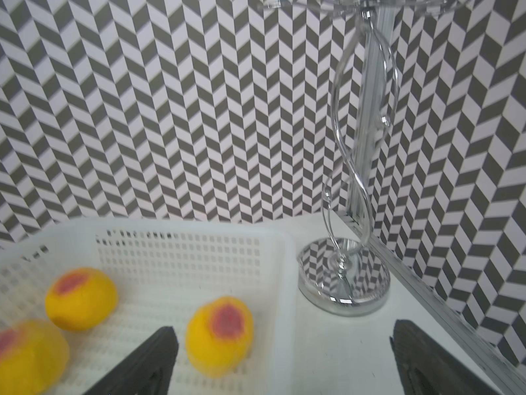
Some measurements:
In this image, the white perforated basket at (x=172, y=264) sits on the gripper's left.
The gripper's remaining advance to be level with the white perforated basket is 7.2 inches.
